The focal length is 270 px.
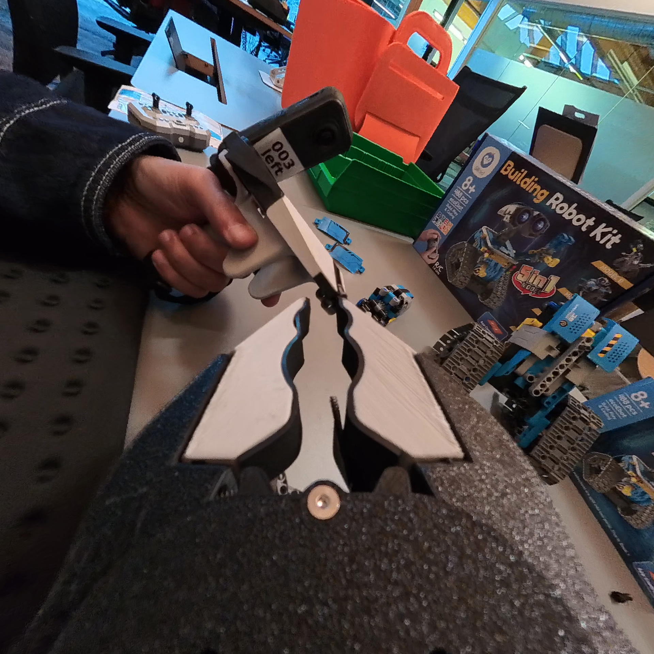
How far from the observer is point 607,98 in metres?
3.168

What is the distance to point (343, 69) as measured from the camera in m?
0.574

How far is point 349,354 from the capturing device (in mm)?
104

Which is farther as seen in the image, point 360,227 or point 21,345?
point 360,227

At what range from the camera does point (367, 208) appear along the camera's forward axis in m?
0.542

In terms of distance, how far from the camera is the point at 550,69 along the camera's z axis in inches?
146.64

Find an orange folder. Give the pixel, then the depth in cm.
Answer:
(371, 71), 56.2 cm

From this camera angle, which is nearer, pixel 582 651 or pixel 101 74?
pixel 582 651

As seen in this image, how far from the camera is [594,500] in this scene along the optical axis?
30.7 centimetres

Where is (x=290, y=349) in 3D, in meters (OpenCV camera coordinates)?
(-0.013, 0.008, 0.097)

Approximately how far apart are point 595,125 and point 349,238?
1.744m

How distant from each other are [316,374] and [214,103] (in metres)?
0.723

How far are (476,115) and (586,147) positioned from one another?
0.830 m

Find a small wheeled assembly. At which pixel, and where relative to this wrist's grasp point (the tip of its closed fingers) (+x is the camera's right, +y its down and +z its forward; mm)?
(387,300), offset (74, -16, 178)

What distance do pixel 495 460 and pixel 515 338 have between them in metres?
0.281

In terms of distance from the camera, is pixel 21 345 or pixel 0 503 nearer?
pixel 0 503

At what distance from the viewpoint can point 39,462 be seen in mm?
130

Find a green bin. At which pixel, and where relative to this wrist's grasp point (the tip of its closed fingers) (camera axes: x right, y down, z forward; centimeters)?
(375, 184), offset (8.9, -24.5, 34.7)

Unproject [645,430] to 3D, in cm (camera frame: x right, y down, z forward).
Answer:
(33.7, 11.0, 29.0)

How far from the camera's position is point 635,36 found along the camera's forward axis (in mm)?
3044
